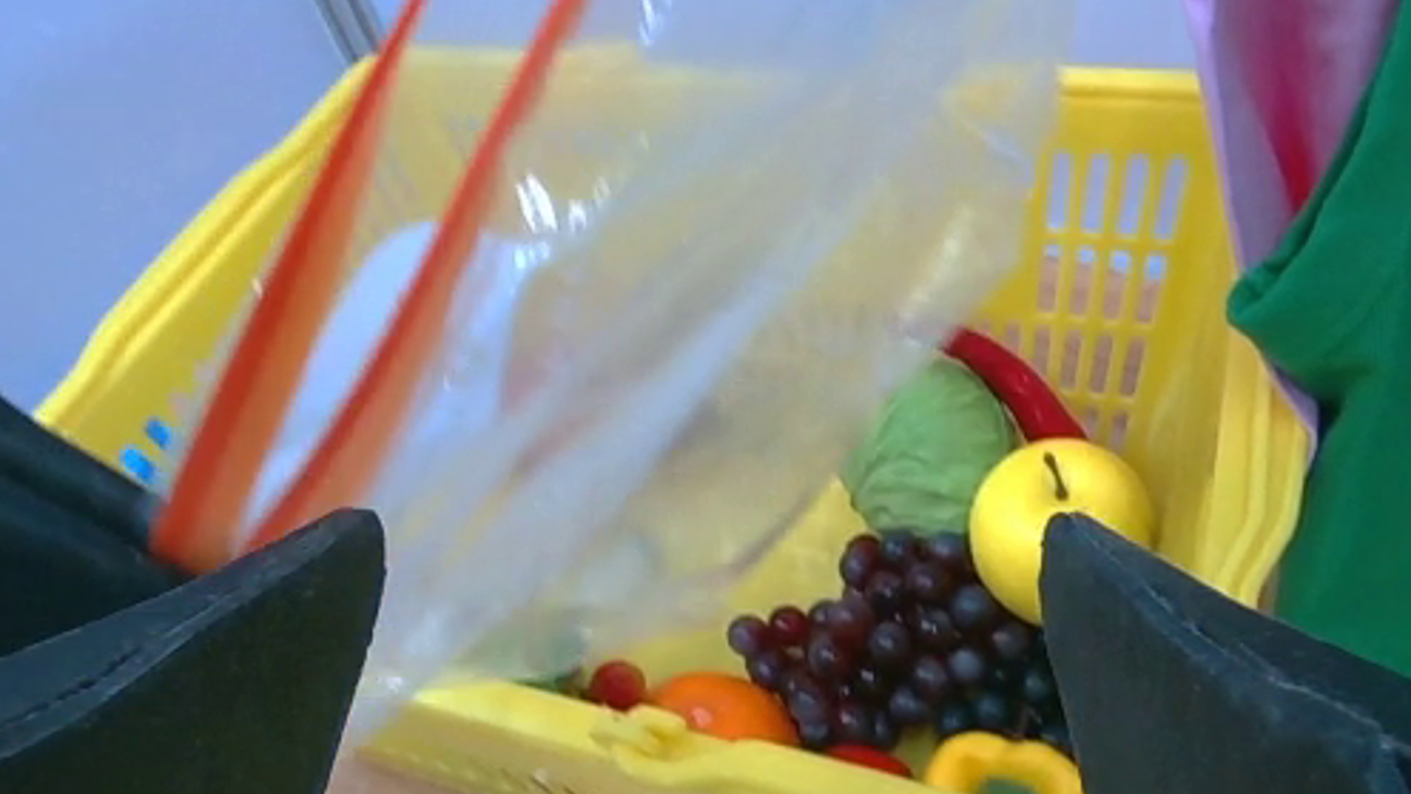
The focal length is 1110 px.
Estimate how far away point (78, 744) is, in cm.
8.3
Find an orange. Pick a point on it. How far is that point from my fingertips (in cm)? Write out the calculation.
Where the fingertips would meet: pixel (706, 543), depth: about 14.9 cm
Orange: pixel (721, 704), depth: about 49.5 cm
Forward = object depth - fingertip depth = 49.5 - 14.9 = 34.6 cm
Right of the fingertips: about -0.8 cm
Down from the fingertips: about 11.8 cm
Straight-line distance = sqrt(forward^2 + right^2 + down^2) = sqrt(34.6^2 + (-0.8)^2 + 11.8^2) = 36.6 cm
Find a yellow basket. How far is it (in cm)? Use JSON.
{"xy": [1113, 297], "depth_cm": 51.9}
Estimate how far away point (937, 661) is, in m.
0.49
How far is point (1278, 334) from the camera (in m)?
0.29
